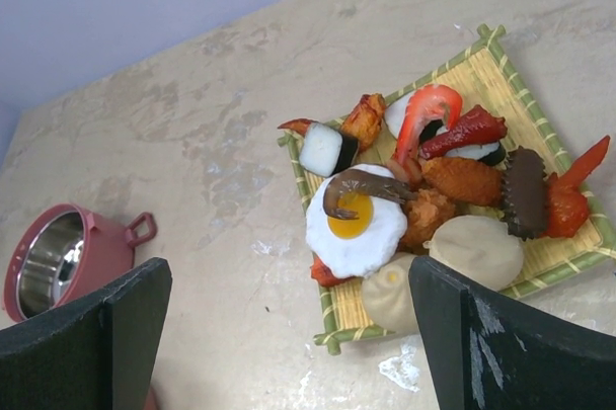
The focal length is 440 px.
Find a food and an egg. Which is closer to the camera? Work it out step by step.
Food: pixel (474, 247), depth ≈ 28.5 cm
Egg: pixel (355, 244), depth ≈ 33.2 cm
Compare the depths: 28.5 < 33.2
Answer: food
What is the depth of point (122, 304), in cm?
10.8
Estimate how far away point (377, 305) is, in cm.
30.8
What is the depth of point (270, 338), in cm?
38.9
